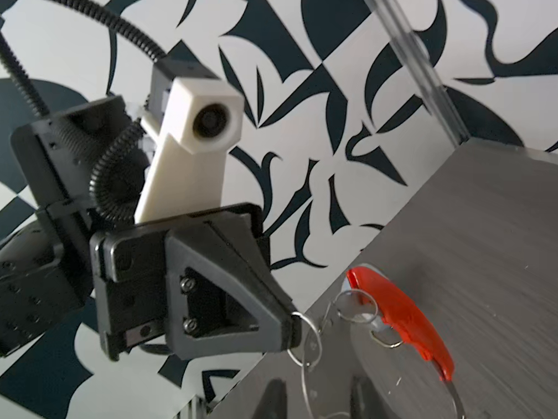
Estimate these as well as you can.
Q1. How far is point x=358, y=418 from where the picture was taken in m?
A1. 0.078 m.

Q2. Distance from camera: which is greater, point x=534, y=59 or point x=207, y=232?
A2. Point x=534, y=59.

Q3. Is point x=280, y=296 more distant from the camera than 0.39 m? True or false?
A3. False.

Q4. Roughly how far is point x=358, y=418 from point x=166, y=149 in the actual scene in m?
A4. 0.159 m.

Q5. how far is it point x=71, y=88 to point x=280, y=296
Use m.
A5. 0.553 m.

